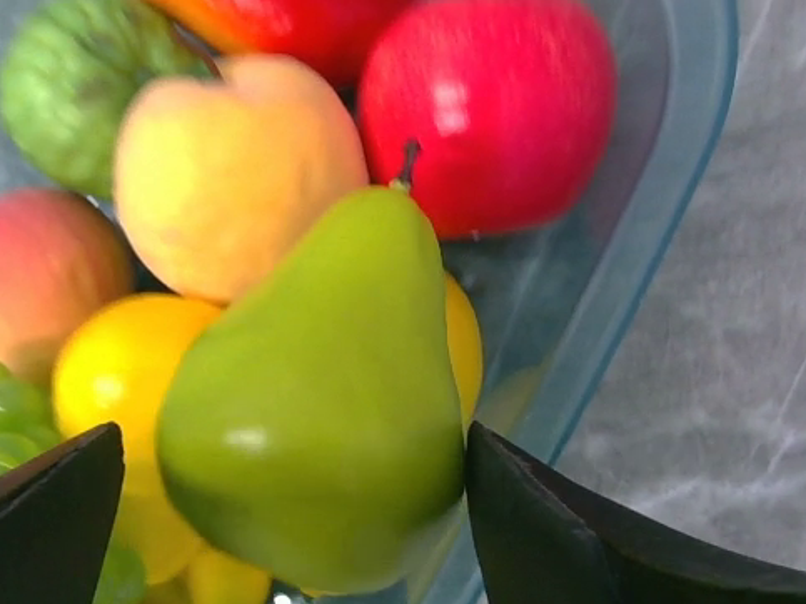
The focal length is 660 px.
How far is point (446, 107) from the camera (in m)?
0.178
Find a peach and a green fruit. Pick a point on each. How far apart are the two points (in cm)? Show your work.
Peach: at (24, 264), depth: about 22.2 cm
Green fruit: at (84, 54), depth: about 21.0 cm
Difference in the image plane: about 7.1 cm
Depth difference = 22.2 - 21.0 = 1.2 cm
Total distance = sqrt(difference in the image plane^2 + depth difference^2) = sqrt(7.1^2 + 1.2^2) = 7.2 cm
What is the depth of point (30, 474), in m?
0.110
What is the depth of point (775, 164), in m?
0.222
